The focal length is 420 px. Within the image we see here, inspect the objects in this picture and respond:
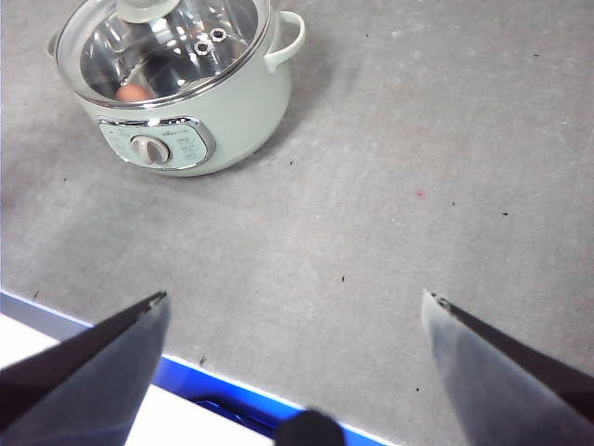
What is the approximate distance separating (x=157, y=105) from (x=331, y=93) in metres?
0.24

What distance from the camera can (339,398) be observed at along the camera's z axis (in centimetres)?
38.1

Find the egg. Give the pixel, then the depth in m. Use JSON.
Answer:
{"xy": [135, 90], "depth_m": 0.510}

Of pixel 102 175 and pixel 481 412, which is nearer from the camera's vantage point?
pixel 481 412

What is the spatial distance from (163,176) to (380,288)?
30.2 cm

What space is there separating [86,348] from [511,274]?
0.41m

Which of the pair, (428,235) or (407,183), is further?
(407,183)

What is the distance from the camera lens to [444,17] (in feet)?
1.94

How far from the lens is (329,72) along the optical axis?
572 mm

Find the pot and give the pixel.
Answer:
[176, 83]

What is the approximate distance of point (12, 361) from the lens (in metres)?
0.44

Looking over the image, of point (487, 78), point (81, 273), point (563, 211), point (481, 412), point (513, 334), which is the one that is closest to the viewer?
point (481, 412)

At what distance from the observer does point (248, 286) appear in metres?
0.44

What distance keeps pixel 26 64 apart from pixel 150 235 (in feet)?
1.36

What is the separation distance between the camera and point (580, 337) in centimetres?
37.7

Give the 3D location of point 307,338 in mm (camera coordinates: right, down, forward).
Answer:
(3, 115, 409)

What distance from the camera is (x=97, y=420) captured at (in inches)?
3.56

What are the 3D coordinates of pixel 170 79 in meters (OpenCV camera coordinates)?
(-0.174, -0.185, 0.545)

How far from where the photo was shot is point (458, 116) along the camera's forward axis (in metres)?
0.51
